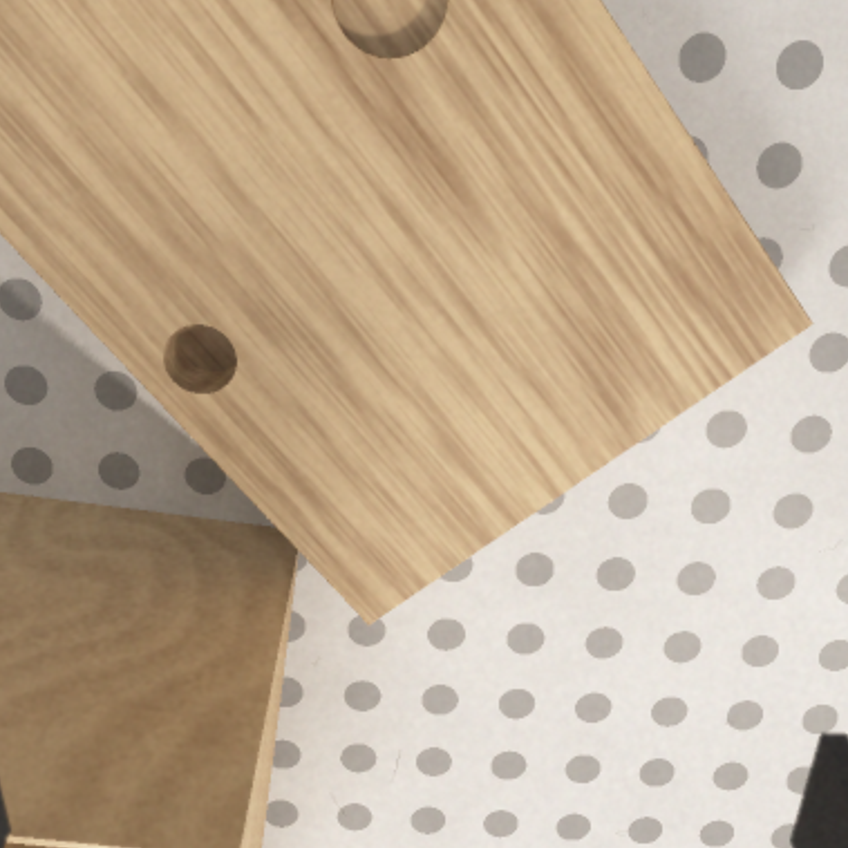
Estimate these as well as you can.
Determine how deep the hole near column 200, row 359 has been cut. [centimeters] 2
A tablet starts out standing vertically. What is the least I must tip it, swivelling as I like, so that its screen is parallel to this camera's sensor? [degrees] 67
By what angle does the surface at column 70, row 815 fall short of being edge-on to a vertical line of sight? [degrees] 0
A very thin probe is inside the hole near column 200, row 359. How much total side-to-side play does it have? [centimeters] 2
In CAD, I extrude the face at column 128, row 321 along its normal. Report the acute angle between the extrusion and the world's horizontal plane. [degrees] 90
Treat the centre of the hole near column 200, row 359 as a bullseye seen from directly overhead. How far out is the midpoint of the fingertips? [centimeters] 6
